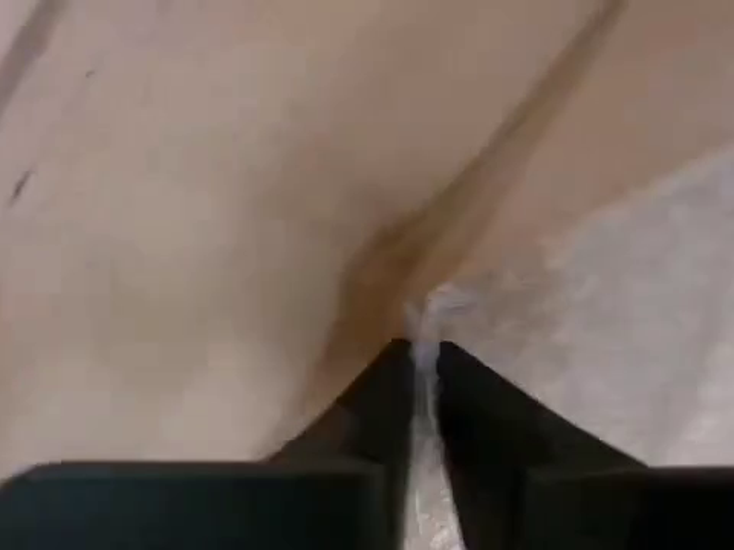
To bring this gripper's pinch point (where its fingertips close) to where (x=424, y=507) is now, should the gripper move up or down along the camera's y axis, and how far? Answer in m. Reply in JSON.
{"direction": "down", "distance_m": 0.036}

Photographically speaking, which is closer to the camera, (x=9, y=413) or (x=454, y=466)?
(x=454, y=466)

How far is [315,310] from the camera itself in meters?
0.115

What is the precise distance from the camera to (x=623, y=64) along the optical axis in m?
0.113

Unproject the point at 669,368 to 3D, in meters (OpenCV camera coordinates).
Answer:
(0.080, 0.025, 0.128)

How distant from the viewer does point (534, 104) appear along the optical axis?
11.3cm

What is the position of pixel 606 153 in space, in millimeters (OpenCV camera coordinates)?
(57, -29, 117)

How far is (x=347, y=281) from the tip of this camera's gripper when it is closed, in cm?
2.6

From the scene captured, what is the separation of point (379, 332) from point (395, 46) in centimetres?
6.4

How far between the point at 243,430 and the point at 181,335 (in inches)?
1.06

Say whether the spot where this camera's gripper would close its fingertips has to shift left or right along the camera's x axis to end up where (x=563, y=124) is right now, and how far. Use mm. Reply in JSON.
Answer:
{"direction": "right", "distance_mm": 32}

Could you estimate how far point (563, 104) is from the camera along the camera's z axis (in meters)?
0.113

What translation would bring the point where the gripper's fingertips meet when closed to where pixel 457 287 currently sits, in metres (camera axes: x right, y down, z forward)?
(0.008, -0.017, 0.008)

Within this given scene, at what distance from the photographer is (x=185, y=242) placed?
10.9 centimetres

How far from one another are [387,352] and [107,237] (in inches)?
2.53

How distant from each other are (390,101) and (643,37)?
6.2cm

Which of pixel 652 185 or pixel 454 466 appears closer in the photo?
pixel 454 466

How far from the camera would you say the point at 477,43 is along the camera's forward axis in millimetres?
109

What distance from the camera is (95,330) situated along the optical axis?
11.0 cm

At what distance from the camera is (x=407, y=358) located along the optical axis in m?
0.097

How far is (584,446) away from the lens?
0.200 feet

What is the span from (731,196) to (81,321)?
159 mm

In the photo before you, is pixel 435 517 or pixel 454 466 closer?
pixel 454 466

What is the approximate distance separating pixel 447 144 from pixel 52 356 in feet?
0.325

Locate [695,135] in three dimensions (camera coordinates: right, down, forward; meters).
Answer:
(0.081, -0.034, 0.118)
